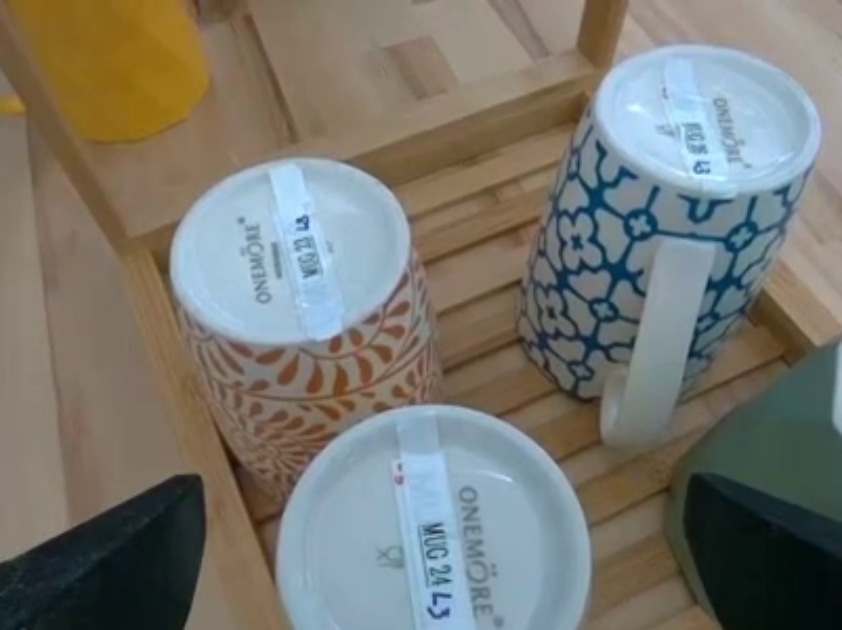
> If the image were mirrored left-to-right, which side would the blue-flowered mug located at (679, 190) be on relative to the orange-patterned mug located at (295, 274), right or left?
Left.
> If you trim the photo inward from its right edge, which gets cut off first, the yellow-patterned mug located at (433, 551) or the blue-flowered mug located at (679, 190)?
The blue-flowered mug.
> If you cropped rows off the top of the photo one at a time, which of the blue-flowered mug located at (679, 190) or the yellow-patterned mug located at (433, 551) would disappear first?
The blue-flowered mug.
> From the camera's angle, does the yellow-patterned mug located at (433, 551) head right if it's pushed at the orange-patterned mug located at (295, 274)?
No.
